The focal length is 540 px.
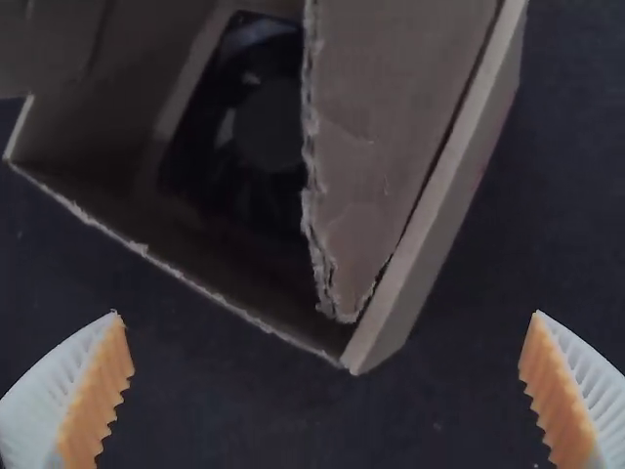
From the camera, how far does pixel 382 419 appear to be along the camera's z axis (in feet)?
0.75

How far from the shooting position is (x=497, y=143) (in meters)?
0.23

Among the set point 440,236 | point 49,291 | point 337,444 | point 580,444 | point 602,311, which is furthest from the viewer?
point 49,291

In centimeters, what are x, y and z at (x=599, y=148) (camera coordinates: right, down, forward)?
(12.7, -4.5, 21.0)

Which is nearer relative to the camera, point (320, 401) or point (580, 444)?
point (580, 444)

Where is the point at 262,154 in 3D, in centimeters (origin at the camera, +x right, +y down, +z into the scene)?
(-2.4, -3.8, 22.0)

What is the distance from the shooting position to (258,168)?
0.22 metres

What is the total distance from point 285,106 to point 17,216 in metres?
0.22

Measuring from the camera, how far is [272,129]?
21.9cm

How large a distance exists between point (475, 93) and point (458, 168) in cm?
2.2

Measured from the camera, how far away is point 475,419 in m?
0.22

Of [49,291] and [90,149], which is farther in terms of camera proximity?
[49,291]

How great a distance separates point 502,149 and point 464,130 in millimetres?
93

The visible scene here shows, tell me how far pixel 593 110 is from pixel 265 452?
226mm

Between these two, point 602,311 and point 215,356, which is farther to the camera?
point 215,356

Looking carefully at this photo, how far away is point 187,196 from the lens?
9.46 inches

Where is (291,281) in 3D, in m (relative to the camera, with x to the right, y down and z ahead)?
(-0.012, 0.015, 0.234)

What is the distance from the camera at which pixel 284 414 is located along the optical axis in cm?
24.2

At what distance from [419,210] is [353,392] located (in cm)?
11.7

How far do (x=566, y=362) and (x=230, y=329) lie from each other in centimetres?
17.8

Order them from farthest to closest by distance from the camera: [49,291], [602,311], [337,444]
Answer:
[49,291] > [337,444] > [602,311]

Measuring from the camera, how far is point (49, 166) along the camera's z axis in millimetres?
213

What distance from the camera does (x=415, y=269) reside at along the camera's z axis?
0.15m
